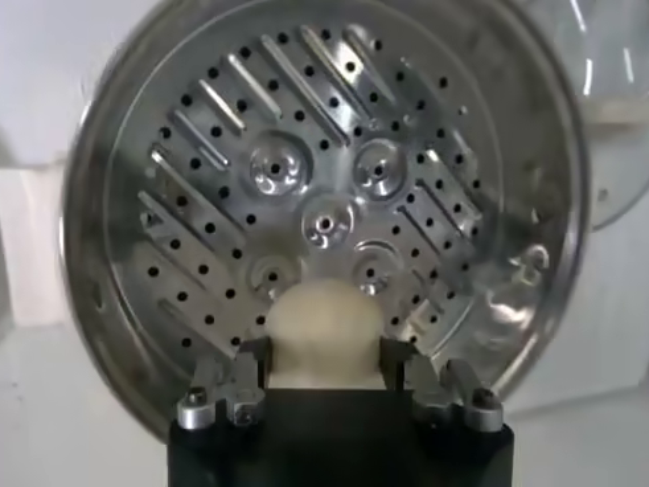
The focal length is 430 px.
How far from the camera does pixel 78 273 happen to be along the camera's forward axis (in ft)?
0.689

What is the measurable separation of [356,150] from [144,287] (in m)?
0.159

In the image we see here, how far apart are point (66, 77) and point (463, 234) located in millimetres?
346

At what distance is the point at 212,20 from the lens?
23.3 cm

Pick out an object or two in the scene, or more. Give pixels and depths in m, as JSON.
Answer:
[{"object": "perforated tray", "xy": [325, 213], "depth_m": 0.289}]

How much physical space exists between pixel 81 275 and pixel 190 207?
0.074 metres

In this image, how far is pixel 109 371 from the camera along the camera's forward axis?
0.687 ft

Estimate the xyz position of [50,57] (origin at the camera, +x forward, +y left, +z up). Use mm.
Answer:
(344, 226, 153)

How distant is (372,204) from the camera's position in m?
0.298

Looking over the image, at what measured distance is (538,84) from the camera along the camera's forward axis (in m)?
0.255

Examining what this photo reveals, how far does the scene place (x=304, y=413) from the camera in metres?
0.152

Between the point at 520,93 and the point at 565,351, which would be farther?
the point at 565,351

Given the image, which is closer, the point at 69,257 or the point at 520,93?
the point at 69,257

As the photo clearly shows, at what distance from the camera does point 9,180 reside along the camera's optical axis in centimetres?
35.3

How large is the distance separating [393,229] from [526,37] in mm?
139

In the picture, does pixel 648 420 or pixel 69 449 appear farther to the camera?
pixel 648 420

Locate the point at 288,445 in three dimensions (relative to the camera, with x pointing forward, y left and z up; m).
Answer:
(0.134, 0.011, -0.063)

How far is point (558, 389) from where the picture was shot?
0.604m
